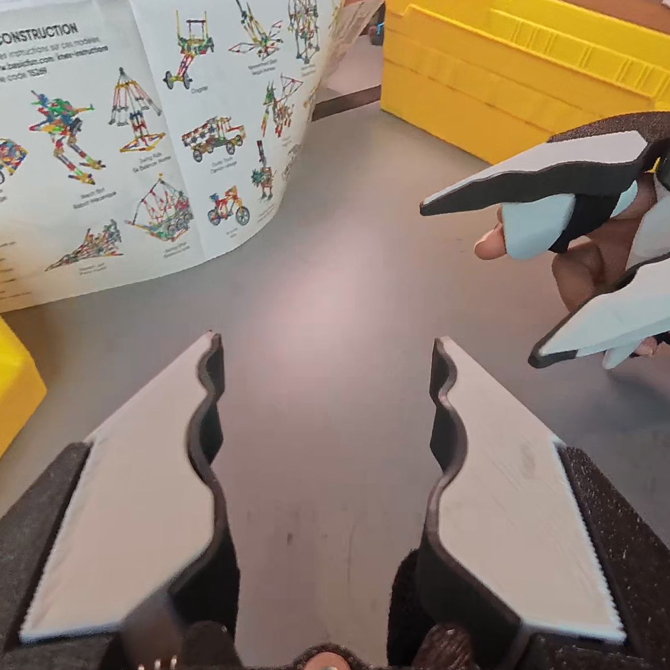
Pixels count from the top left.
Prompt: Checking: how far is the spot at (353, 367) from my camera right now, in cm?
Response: 28.4cm.

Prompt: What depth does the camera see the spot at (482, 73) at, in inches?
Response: 18.2in.

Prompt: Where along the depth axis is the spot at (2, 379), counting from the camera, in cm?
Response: 18.8cm.

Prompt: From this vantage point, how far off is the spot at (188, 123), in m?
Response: 0.296m.

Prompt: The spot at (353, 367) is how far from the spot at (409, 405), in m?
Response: 0.042m.

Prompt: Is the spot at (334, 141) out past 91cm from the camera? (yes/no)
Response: No.

